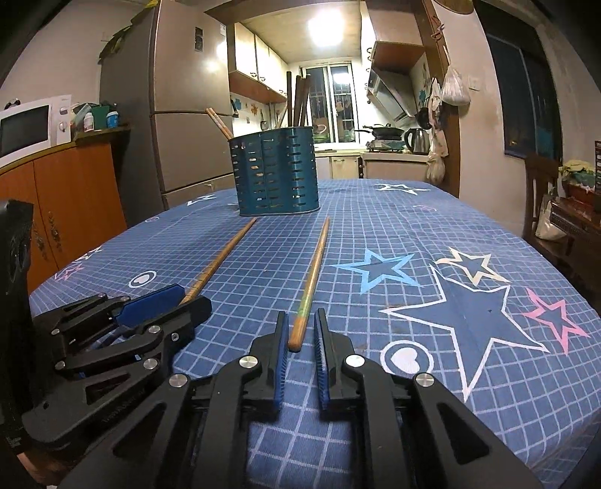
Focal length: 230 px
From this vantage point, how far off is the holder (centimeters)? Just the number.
34.9

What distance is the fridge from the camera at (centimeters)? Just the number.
77.2

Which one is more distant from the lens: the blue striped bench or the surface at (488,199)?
Can't see any blue striped bench.

